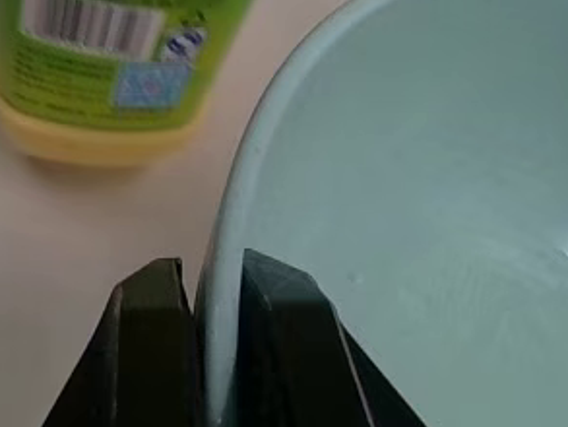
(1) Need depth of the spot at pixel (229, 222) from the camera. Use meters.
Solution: 0.078 m.
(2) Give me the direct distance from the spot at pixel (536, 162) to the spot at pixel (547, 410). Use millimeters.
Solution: 44 mm.
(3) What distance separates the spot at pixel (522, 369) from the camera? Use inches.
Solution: 5.7 in.
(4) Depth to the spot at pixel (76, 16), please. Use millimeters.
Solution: 168 mm.
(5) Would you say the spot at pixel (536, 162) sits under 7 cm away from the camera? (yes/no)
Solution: No.
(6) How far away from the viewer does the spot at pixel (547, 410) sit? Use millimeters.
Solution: 143 mm.
